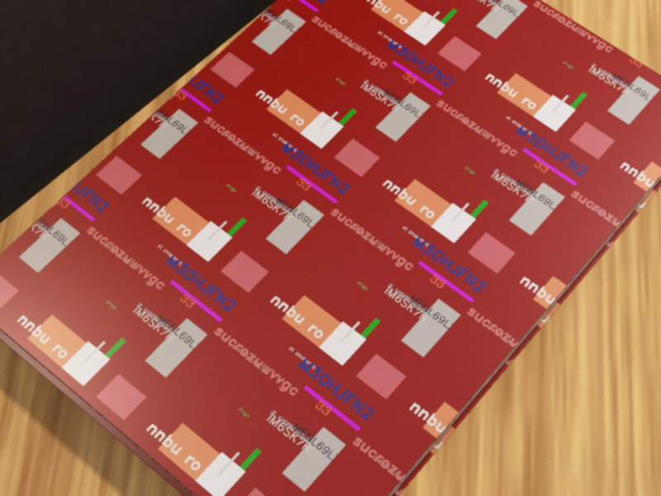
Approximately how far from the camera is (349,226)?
0.413 metres

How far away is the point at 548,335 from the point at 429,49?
0.104 meters

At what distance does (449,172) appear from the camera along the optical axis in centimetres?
42.2

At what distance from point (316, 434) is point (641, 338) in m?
0.106

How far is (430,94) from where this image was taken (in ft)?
1.432

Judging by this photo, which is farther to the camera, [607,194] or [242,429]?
[607,194]

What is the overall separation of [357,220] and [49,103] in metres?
0.100

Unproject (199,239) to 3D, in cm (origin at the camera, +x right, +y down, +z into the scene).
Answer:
(-4.0, -0.3, 41.1)

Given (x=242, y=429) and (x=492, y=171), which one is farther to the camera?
(x=492, y=171)

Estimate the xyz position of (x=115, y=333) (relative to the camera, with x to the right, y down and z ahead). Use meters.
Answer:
(-0.063, 0.025, 0.396)

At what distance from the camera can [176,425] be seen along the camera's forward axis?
1.254 ft

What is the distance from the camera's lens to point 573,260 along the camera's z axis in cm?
40.7

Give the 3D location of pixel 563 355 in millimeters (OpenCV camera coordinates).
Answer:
(70, 32, 408)

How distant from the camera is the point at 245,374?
39.0cm

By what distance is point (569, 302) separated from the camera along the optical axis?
1.365ft

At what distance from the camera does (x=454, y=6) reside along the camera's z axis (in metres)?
0.454

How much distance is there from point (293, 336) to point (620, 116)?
0.425 ft

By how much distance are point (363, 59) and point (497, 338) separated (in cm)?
10.8

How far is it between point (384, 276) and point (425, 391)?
39 millimetres

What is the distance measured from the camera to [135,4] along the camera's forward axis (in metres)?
0.409
